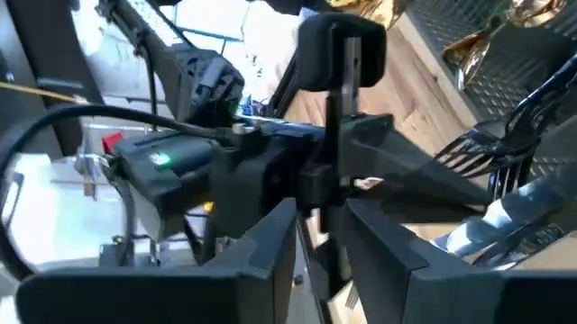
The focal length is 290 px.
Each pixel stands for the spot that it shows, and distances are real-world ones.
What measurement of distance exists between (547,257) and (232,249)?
0.36 m

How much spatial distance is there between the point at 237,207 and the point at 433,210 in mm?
113

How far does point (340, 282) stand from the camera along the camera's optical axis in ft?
0.68

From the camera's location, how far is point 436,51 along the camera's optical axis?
0.42 meters

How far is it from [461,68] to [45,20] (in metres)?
3.77

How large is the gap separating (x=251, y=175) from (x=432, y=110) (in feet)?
1.18

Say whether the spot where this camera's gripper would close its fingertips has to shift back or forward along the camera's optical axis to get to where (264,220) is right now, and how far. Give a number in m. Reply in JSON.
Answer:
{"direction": "back", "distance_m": 0.024}

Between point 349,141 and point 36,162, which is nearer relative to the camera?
point 349,141

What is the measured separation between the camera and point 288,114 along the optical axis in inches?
33.71

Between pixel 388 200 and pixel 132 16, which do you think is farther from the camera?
pixel 132 16

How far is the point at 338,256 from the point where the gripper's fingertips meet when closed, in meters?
0.10

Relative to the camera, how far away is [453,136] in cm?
39.0

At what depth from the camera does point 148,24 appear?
31.2cm

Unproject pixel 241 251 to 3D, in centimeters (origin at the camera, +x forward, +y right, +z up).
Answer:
(6.6, -1.1, -2.0)

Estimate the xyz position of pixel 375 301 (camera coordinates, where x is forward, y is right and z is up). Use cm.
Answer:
(7.5, 2.2, -3.5)

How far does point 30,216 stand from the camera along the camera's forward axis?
328.3 cm

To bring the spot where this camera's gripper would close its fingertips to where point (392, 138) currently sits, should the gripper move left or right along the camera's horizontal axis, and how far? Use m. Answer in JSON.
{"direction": "right", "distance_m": 0.054}

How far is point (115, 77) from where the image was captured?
11.079 feet

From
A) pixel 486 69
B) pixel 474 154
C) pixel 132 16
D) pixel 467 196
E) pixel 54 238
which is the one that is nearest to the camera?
pixel 467 196

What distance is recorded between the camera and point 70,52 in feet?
9.94

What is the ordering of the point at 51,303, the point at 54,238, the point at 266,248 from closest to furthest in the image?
the point at 51,303
the point at 266,248
the point at 54,238

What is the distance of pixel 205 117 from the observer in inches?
9.82

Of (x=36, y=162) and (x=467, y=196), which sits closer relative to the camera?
(x=467, y=196)

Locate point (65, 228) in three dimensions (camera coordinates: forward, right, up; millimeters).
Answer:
(3355, -2625, -737)

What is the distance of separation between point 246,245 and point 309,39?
0.14m

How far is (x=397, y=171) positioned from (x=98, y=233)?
4127mm

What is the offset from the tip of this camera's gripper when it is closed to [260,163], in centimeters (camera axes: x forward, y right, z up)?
(5.1, -2.7, 2.0)
